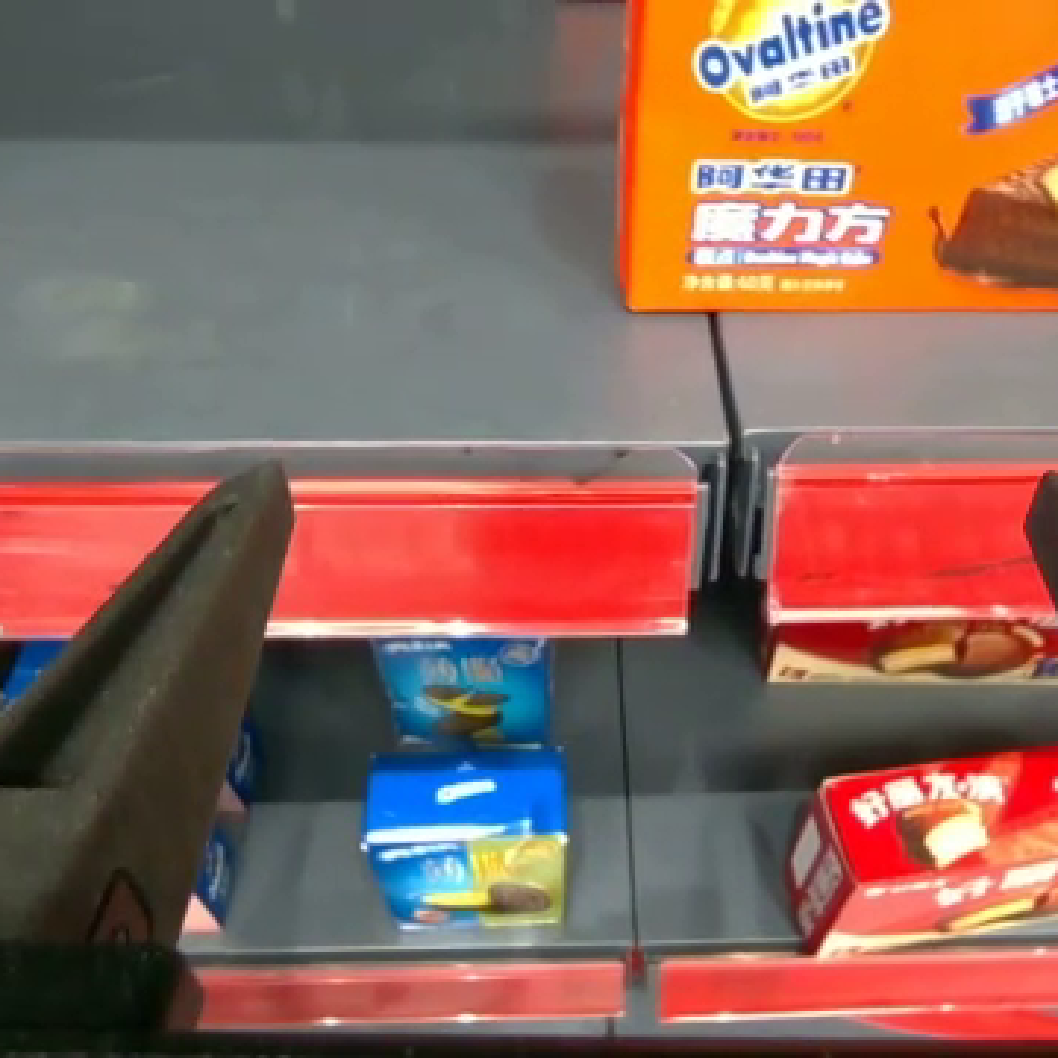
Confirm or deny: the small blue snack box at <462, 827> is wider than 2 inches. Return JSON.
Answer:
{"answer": true}
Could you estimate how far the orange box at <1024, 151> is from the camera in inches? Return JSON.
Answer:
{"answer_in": 8.8}
